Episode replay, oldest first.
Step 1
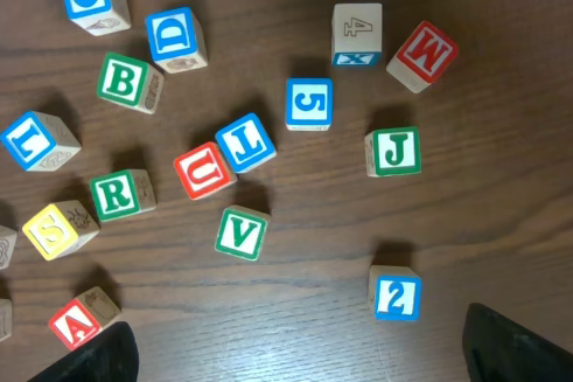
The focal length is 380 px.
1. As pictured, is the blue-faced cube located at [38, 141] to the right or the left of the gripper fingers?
left
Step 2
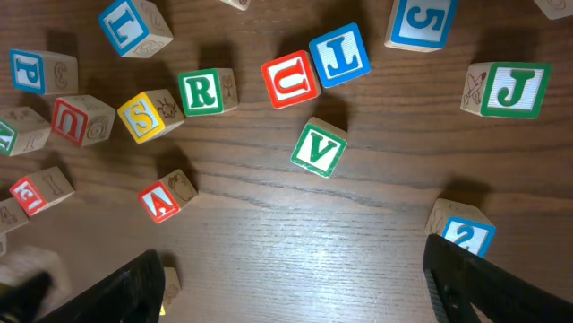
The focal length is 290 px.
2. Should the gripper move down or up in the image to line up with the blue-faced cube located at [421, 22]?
up
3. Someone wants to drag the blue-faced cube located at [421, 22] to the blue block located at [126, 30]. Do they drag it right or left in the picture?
left
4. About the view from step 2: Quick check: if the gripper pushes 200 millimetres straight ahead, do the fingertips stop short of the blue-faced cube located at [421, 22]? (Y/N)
N.
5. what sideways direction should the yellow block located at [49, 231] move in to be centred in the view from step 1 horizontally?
right
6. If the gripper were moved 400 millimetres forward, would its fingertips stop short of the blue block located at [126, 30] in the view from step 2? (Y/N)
N.
